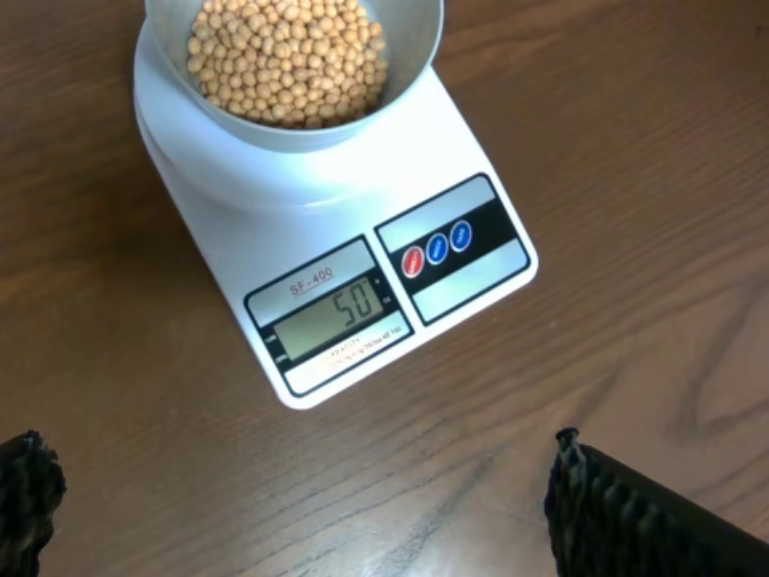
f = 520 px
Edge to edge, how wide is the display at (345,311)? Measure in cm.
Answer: About 1.9 centimeters.
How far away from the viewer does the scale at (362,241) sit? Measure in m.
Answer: About 0.256 meters.
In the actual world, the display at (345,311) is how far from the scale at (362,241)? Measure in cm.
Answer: About 3.6 centimeters.
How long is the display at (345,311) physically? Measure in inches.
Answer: About 2.0 inches.
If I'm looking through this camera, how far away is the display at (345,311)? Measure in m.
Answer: About 0.253 meters.
